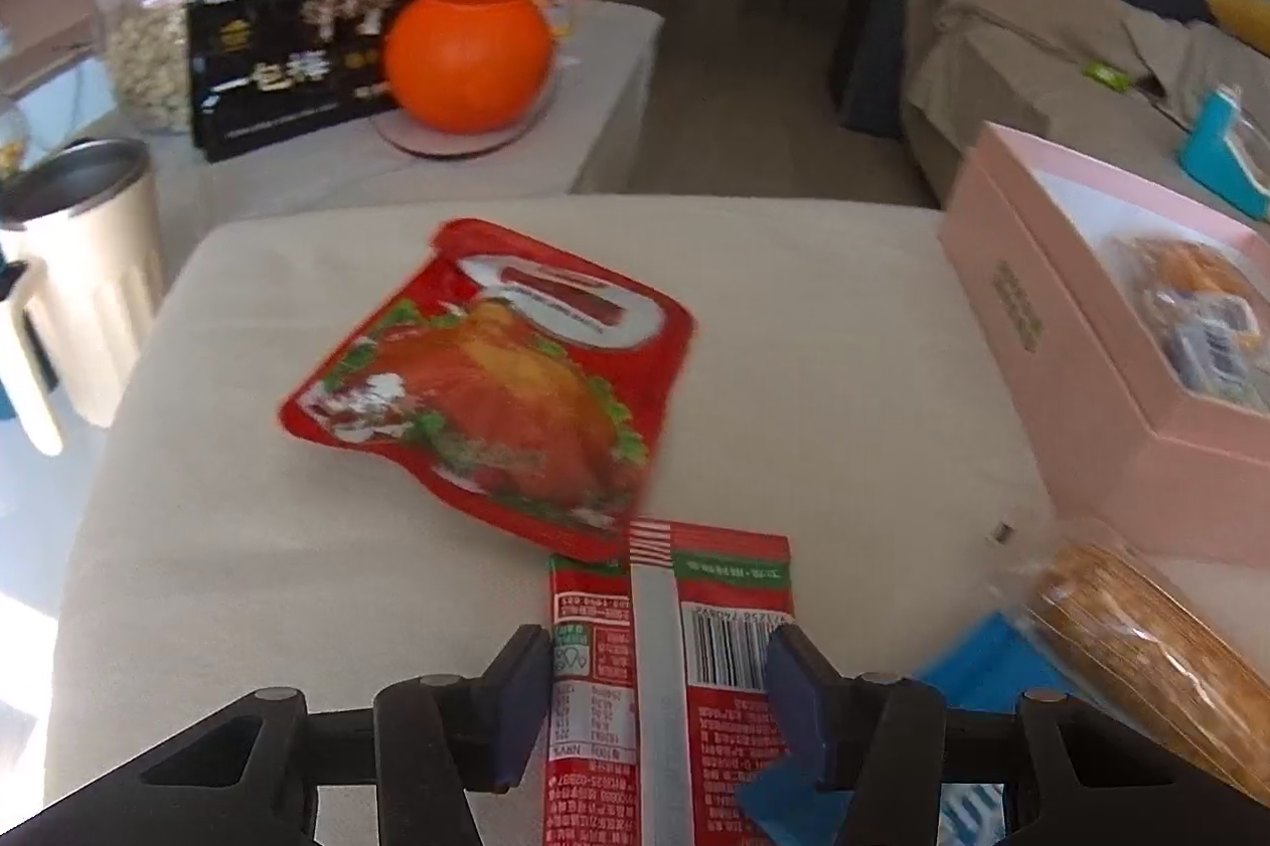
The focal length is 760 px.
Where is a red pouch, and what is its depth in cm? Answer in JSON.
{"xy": [516, 372], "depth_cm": 20.6}
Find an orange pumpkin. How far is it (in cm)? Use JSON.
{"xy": [466, 54], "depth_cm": 54.4}
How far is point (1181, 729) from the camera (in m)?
0.157
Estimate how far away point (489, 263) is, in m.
0.238
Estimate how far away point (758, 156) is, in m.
1.671
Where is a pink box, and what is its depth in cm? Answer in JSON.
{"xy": [1187, 472], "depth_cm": 19.1}
